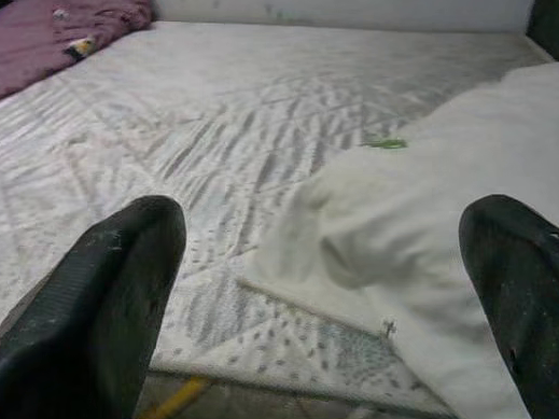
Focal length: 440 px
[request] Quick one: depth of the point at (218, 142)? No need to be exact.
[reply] around 74 cm
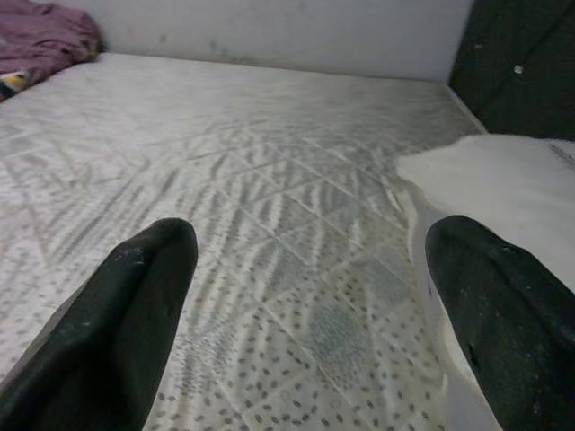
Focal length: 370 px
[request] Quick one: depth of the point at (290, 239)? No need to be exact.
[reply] around 56 cm
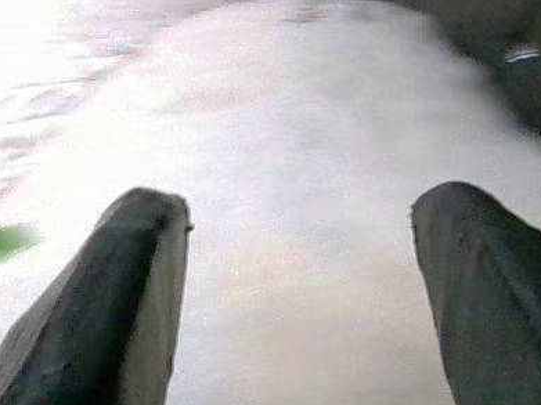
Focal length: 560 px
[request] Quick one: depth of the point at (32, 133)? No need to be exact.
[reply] around 56 cm
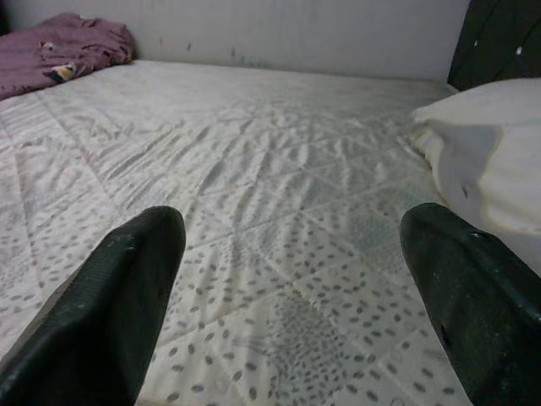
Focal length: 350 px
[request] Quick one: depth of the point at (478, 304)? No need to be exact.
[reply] around 7 cm
